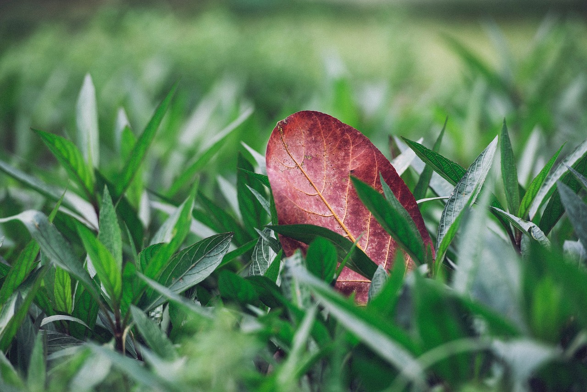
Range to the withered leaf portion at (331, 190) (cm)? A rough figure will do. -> 28
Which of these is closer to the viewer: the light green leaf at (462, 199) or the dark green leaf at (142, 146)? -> light green leaf
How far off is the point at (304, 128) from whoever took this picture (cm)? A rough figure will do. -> 27
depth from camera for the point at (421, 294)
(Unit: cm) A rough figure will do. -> 20
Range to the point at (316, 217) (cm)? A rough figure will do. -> 27
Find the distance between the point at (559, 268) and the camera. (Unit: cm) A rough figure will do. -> 20
